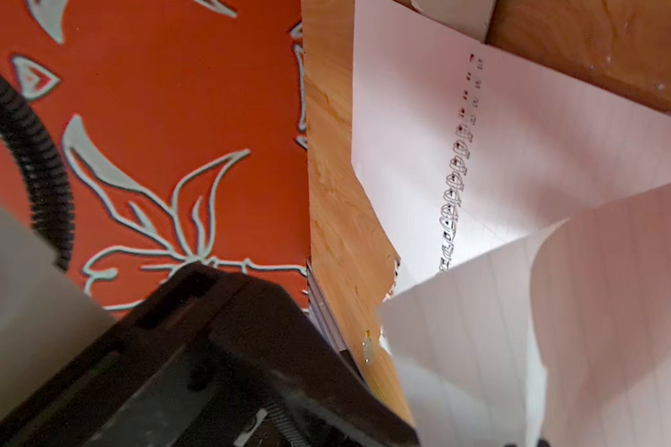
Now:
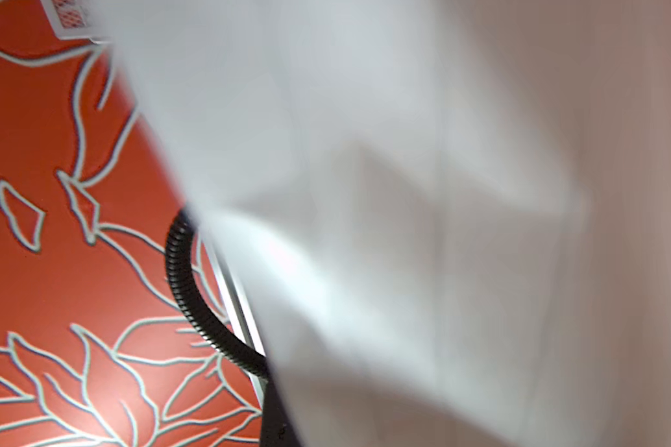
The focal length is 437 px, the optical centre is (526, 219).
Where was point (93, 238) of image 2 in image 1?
out of view
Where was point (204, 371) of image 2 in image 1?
out of view
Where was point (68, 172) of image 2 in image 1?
out of view
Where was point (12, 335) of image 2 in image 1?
out of view
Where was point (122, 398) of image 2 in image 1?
out of view
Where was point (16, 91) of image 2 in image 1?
out of view
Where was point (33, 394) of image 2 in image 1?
out of view
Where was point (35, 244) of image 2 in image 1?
out of view
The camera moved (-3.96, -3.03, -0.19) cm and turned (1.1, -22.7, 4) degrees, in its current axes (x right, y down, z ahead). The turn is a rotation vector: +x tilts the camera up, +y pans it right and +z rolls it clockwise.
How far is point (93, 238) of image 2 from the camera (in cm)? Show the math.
Match in image 1: out of view, so can't triangulate
Depth ≈ 57.4 cm
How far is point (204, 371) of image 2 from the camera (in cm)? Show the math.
Match in image 1: out of view, so can't triangulate
Depth ≈ 66.3 cm
